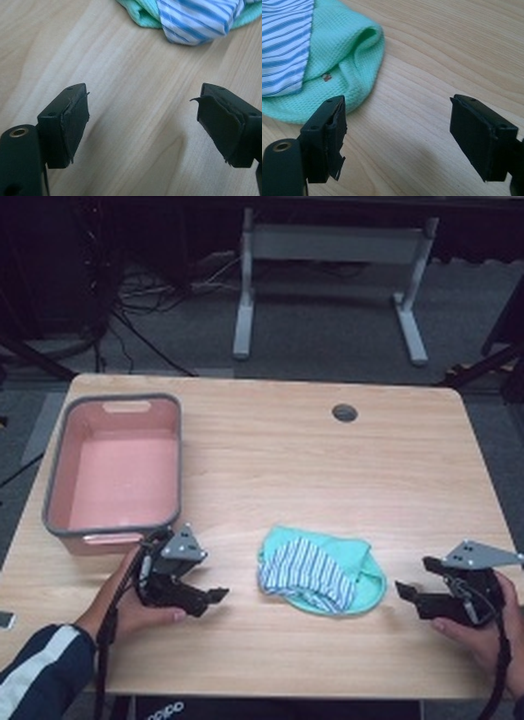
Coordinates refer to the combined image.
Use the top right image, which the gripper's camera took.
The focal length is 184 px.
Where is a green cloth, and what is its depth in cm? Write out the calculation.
Location: (343, 62)
Edges: (289, 122), (362, 15)
Size in pixels = sqrt((362 - 289)^2 + (122 - 15)^2) = 130 px
Real size: about 10.3 cm
Depth = focal length * real size / size in pixels = 184 * 10.3 / 130 = 14.6 cm
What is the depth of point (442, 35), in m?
0.179
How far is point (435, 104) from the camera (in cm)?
14.2
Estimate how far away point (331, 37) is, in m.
0.147
